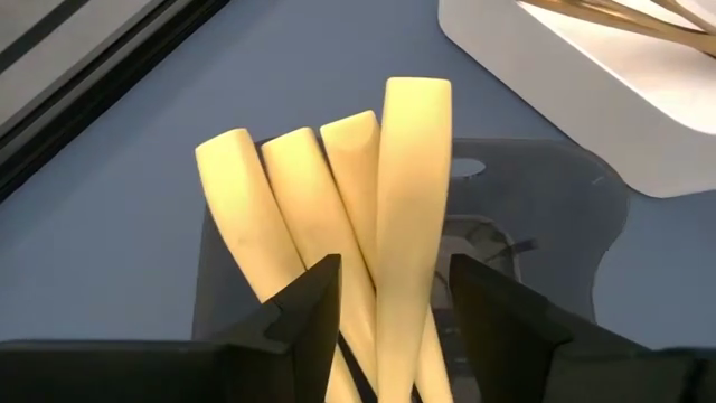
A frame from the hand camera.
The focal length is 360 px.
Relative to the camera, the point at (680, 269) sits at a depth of 18.8 centimeters.
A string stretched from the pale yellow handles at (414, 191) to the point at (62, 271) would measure 20.5 centimeters.
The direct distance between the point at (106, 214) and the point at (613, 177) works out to 28.6 centimeters.
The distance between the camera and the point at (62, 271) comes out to 19.6 centimeters.
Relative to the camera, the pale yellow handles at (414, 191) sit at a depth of 10.2 centimeters.
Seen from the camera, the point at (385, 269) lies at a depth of 10.7 centimeters.
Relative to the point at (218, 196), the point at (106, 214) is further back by 9.0 centimeters.
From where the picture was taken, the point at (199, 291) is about 19.2 centimeters away.
